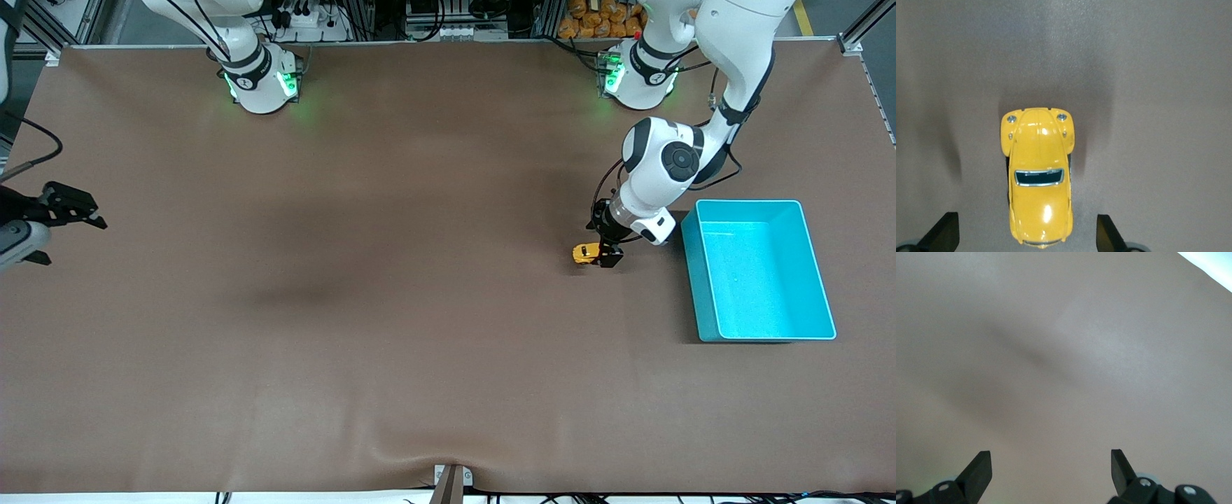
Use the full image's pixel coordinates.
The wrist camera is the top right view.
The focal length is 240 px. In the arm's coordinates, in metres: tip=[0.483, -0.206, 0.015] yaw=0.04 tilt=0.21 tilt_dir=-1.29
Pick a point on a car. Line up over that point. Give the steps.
Car: pixel (1039, 183)
Where the gripper would land: (1028, 227)
Gap right in the image ≈ 0.009 m
Gap up in the image ≈ 0.041 m
Image right, in the arm's axes = (cos(yaw), sin(yaw)) = (cos(0.04), sin(0.04)) = (0.999, 0.040)
Image up, in the arm's axes = (-sin(yaw), cos(yaw)) = (-0.040, 0.999)
Move = gap right * image right + gap up * image up = 0.009 * (0.999, 0.040) + 0.041 * (-0.040, 0.999) = (0.007, 0.041) m
New position = tip + move = (0.483, -0.206) + (0.007, 0.041) = (0.490, -0.165) m
Distance to move = sqrt(0.007^2 + 0.041^2) = 0.042 m
Lined up before the move (within 0.02 m)? 0.042 >= 0.02, so no
